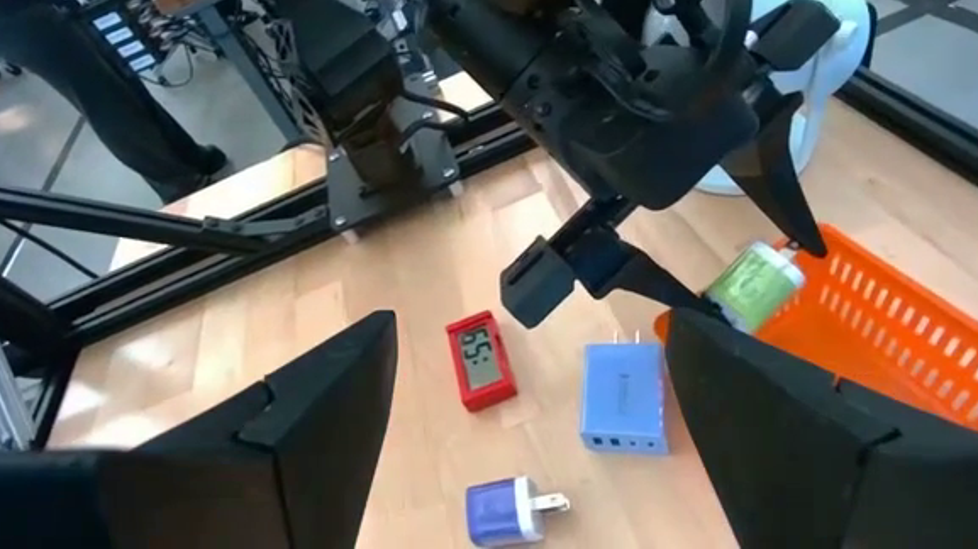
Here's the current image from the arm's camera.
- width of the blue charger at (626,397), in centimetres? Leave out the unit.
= 4.4
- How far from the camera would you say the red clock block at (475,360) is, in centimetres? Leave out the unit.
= 36.4
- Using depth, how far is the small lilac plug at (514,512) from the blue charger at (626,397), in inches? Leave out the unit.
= 3.3
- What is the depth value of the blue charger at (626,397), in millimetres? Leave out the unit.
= 300
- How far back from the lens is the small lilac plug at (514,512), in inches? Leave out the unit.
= 10.9
